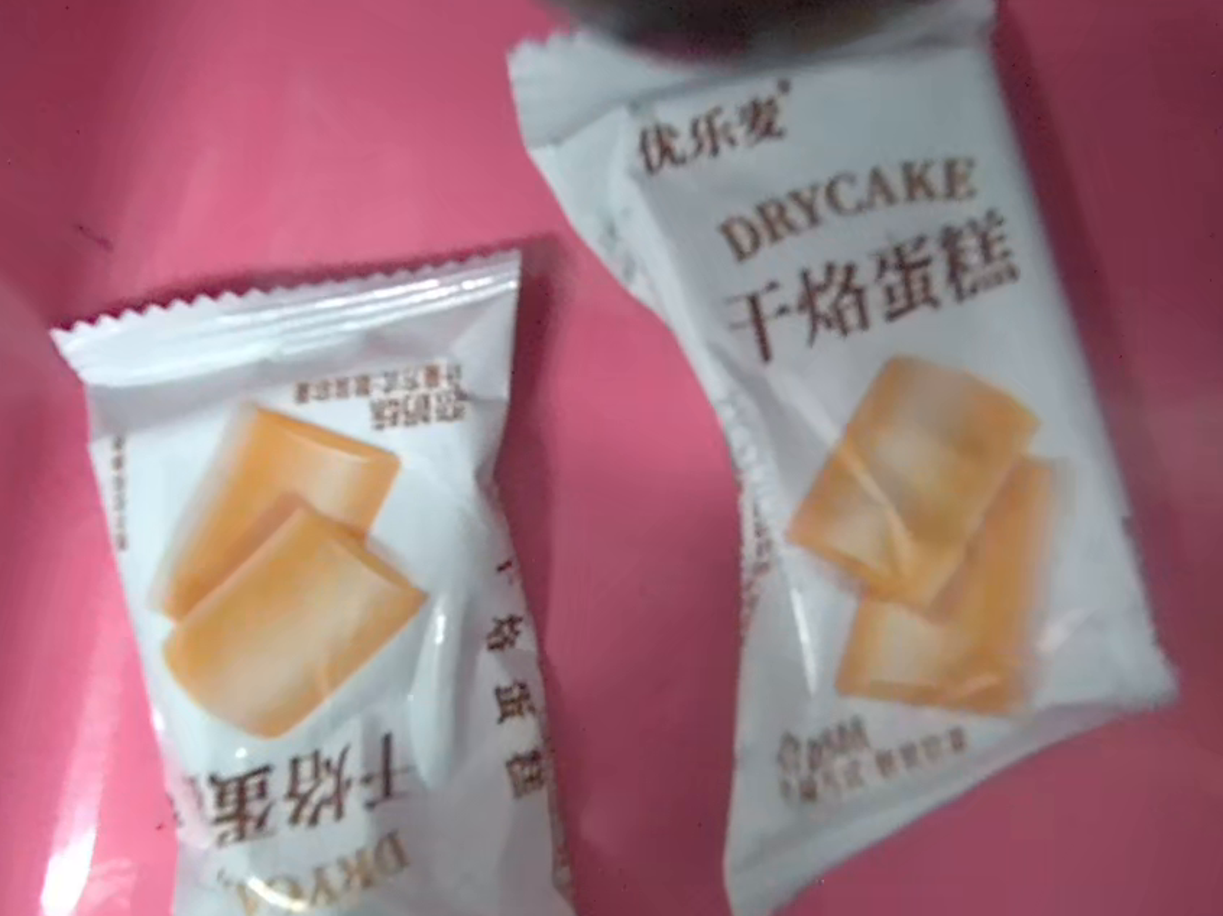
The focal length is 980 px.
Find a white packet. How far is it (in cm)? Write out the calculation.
Location: (297, 422)
Edge pixels: (152, 715), (537, 659)
Size in the image = √((537 - 152)² + (715 - 659)²) = 389 px
Physical size ≈ 4.4 cm
Depth = focal length · physical size / size in the image = 980 · 4.4 / 389 = 11.1 cm
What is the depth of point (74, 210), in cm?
11.9
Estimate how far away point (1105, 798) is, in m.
0.117
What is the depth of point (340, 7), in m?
0.127
